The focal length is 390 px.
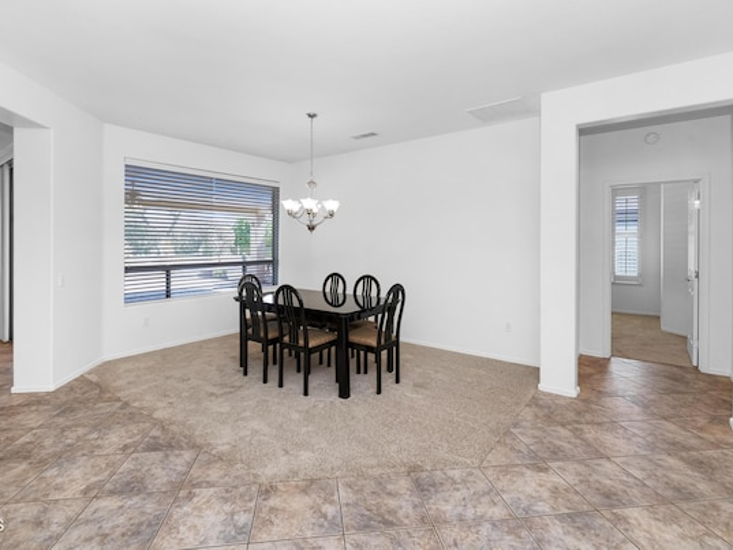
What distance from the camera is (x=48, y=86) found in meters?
3.29

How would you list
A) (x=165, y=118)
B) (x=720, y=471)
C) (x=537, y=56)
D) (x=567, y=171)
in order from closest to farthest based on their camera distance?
(x=720, y=471) < (x=537, y=56) < (x=567, y=171) < (x=165, y=118)

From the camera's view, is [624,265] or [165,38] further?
[624,265]

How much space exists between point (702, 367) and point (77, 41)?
6.25 meters

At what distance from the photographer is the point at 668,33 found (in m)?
2.64

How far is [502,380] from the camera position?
3953mm

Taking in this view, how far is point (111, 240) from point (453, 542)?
15.1ft

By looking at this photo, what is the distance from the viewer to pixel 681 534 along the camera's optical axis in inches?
73.7

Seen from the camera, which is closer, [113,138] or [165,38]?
[165,38]

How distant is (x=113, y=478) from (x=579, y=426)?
3104 millimetres

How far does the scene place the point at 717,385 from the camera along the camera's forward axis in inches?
151

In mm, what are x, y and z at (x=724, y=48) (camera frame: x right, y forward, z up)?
(2479, 2848, 1575)

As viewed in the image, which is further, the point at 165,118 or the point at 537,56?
the point at 165,118

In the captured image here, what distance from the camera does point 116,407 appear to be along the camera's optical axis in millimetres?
3136

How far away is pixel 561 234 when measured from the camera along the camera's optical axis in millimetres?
3541

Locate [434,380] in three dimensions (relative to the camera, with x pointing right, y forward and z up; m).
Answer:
(0.67, 3.91, -1.03)

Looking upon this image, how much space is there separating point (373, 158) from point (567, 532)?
4744 mm

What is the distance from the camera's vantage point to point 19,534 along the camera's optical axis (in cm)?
174

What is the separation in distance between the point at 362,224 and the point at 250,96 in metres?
2.57

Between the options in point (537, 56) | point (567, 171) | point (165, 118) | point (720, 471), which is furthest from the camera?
point (165, 118)

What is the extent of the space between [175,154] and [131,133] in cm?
55

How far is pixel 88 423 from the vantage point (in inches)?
112

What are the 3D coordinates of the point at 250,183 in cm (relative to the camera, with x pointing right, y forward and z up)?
(-180, 601, 142)
